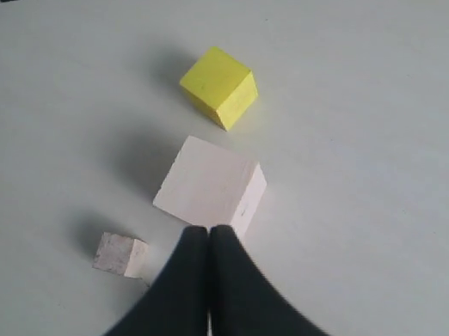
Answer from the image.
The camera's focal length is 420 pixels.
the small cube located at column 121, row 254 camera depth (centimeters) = 45.1
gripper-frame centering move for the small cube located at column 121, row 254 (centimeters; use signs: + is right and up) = [-8.5, -19.8]
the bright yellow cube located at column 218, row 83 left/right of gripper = right
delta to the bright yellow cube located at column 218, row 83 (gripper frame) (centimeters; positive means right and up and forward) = [2.0, -3.2, 36.3]
